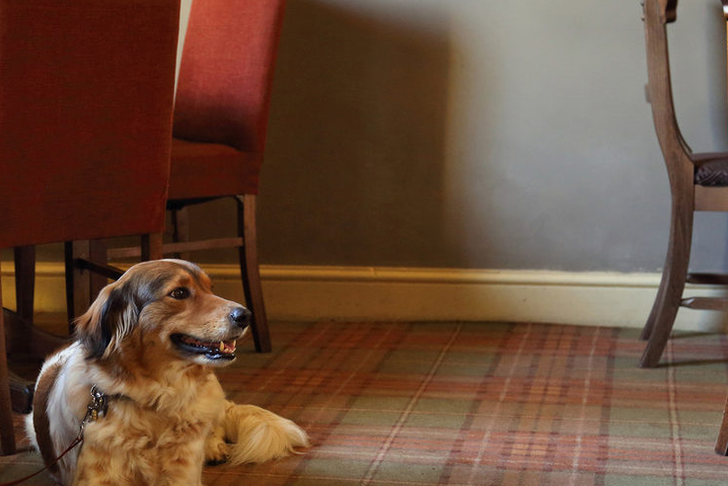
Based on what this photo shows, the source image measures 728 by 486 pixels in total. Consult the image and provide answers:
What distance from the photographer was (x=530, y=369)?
332cm

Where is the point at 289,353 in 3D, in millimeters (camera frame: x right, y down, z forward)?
(-223, 328, 3495)

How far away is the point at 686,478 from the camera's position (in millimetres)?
2434

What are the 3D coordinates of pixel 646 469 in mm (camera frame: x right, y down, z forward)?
(582, 468, 2491)

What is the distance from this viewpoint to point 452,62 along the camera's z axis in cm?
383

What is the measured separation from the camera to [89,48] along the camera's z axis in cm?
243

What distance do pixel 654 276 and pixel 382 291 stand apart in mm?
874

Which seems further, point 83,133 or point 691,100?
point 691,100

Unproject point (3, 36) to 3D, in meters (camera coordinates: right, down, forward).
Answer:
(-0.72, -0.42, 2.30)

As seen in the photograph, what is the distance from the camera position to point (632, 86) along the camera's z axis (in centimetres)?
376

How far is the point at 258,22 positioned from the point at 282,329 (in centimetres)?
102

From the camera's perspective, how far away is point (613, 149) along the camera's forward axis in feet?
12.5

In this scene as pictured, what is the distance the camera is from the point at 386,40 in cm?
385

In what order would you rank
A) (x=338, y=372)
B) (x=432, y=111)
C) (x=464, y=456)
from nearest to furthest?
(x=464, y=456), (x=338, y=372), (x=432, y=111)

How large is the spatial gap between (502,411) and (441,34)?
141 centimetres

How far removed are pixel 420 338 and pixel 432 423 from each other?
922 mm

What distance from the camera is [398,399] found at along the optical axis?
9.90 ft

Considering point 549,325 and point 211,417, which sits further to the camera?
point 549,325

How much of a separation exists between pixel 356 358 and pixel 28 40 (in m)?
1.50

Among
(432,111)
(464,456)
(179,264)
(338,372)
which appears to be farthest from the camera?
(432,111)

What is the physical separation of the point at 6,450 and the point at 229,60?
1.45 metres

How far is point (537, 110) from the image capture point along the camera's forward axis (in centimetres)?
382

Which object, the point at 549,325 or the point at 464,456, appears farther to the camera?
the point at 549,325
